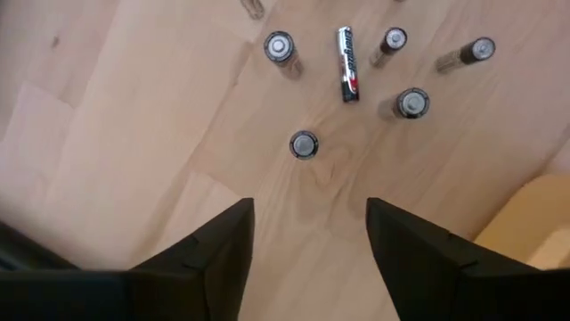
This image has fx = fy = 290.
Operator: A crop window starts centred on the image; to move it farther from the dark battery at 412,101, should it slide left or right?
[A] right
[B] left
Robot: [B]
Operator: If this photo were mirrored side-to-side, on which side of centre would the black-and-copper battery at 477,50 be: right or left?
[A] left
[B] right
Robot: [A]
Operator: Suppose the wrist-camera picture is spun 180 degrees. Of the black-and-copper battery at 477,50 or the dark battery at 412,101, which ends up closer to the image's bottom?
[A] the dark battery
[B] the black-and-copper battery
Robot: [B]
